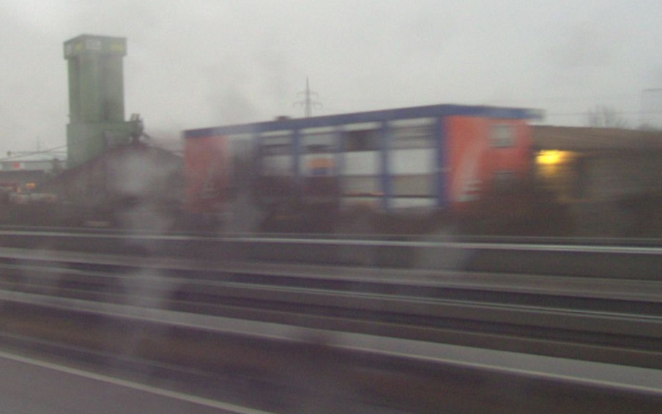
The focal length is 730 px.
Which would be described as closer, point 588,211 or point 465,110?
point 588,211

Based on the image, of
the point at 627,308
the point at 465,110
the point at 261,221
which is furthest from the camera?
the point at 465,110

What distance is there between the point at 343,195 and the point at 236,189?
362 centimetres

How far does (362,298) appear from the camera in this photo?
6.26 metres

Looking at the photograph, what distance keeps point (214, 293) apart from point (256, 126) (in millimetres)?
49978

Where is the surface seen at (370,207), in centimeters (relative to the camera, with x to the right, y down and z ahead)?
(113, -2, 2327)

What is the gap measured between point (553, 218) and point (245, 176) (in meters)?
9.63

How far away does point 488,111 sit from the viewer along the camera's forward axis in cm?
4912

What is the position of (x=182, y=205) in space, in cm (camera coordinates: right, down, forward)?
(-542, -5, 2622)

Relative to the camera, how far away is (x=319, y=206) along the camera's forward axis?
23.1 m

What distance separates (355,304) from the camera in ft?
20.7

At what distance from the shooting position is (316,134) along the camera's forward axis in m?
52.4

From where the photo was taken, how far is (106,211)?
29540mm

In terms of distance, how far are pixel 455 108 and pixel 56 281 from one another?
1572 inches

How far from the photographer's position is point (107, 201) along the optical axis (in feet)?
91.3

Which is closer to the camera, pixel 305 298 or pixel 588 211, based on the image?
pixel 305 298

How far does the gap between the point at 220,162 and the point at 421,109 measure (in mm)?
23088

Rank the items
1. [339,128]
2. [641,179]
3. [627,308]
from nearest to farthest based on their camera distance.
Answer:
[627,308] → [641,179] → [339,128]

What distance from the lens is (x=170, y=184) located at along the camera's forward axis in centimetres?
2646

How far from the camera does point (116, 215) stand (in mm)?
28142

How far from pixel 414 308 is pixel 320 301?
819 millimetres

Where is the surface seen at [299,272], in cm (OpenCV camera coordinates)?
(-31, 59, 682)
